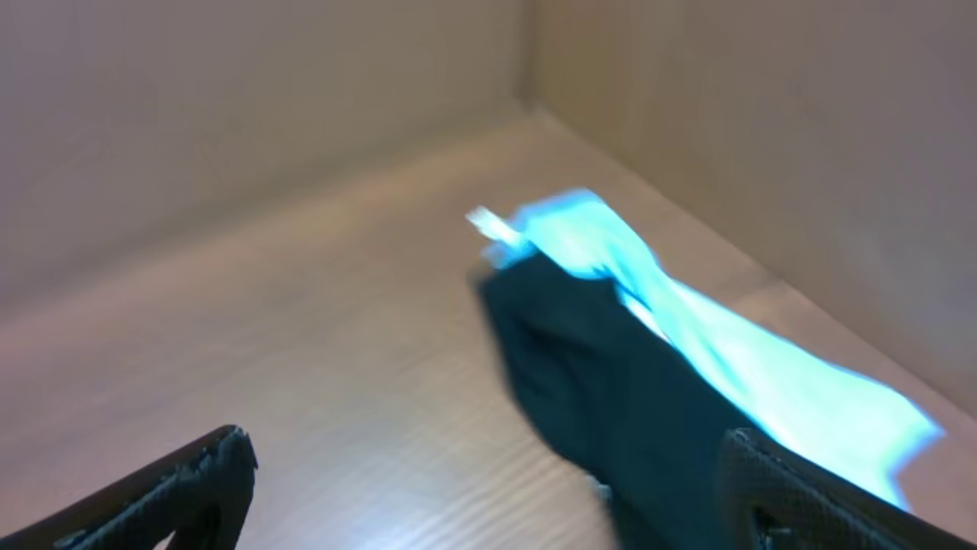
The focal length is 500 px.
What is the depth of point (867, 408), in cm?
39.4
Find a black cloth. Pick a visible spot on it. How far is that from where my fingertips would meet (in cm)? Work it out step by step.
Where the fingertips would meet: pixel (483, 455), depth ≈ 9.5 cm
Black cloth: pixel (622, 407), depth ≈ 39.2 cm
Forward = object depth − fingertip depth = 39.2 − 9.5 = 29.7 cm
Right of the fingertips ≈ 11.0 cm
Down from the fingertips ≈ 7.2 cm
Distance = √(forward² + right² + down²) = √(29.7² + 11.0² + 7.2²) = 32.5 cm
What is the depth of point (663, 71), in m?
0.499
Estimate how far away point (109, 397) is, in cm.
40.2
